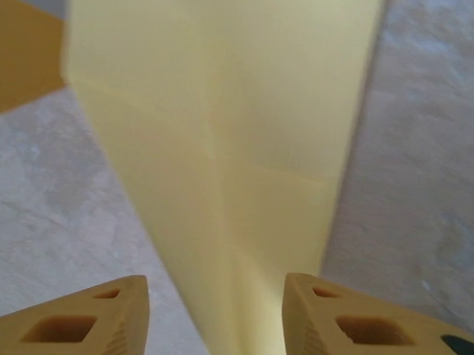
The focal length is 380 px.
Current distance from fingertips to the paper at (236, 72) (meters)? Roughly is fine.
0.07
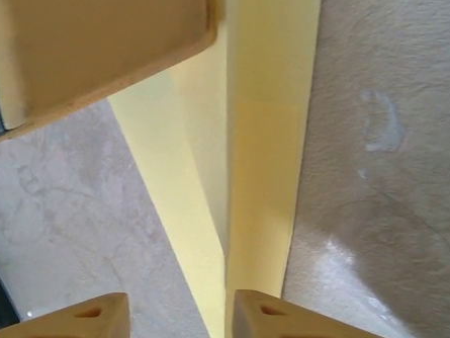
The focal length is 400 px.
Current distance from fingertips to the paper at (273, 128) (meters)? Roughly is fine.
0.05
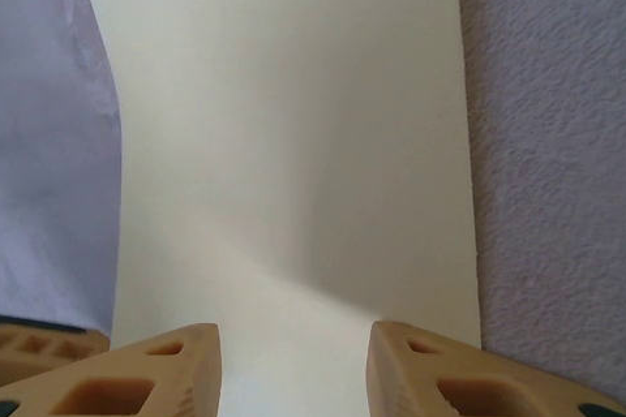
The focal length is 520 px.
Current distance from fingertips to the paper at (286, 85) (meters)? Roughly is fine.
0.05
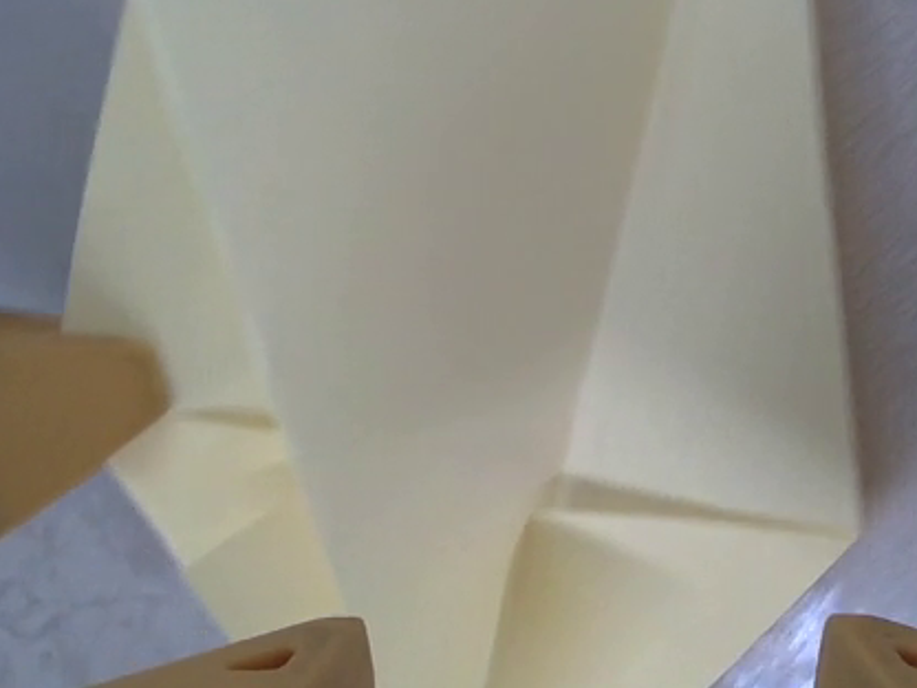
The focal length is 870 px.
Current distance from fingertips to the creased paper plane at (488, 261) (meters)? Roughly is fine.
0.07
